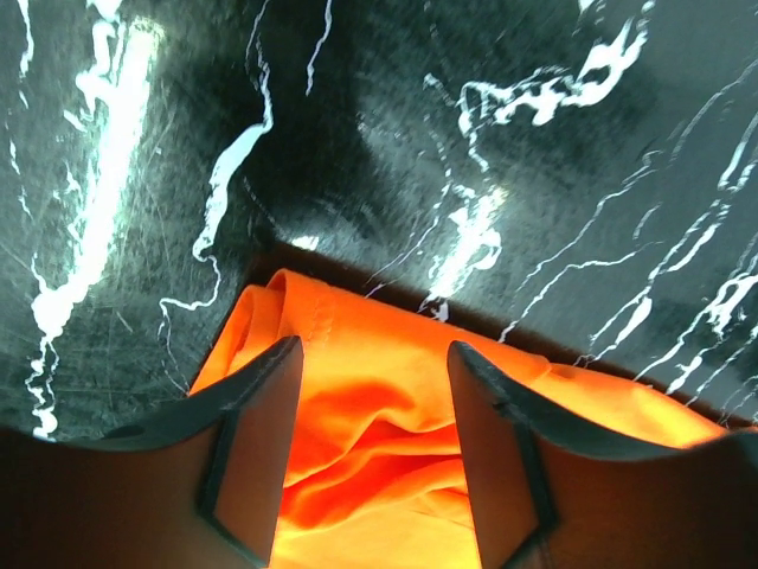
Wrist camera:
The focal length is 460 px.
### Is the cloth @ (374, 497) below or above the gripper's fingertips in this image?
below

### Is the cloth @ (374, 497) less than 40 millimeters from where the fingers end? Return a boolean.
false

